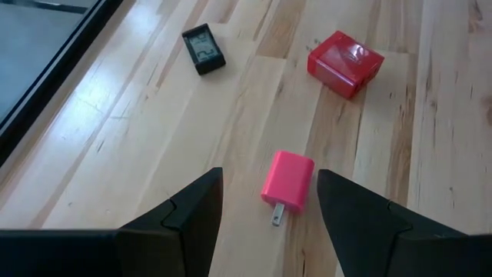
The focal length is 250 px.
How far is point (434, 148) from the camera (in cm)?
21.4
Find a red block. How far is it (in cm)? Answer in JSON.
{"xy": [345, 63], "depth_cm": 23.6}
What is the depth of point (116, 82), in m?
0.31
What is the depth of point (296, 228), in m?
0.20
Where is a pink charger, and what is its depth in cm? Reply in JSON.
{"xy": [287, 183], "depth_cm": 18.8}
